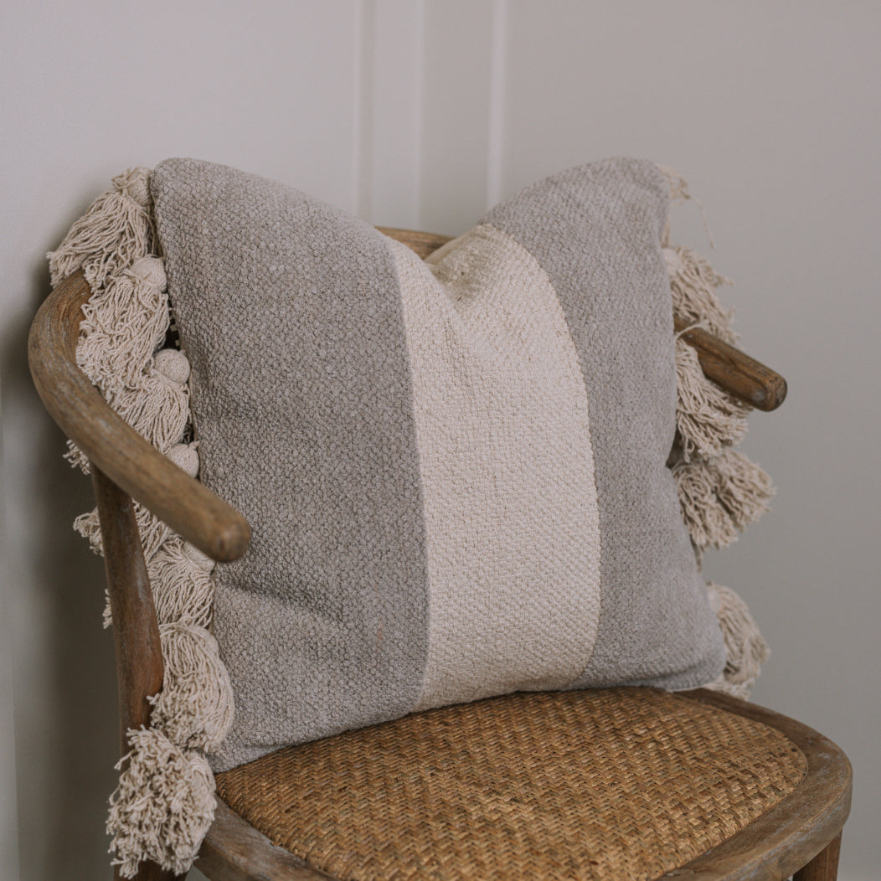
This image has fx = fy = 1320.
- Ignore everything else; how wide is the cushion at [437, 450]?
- About 47.8 cm.
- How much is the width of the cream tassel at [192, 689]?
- About 6.0 cm.
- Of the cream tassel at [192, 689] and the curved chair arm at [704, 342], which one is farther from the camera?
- The curved chair arm.
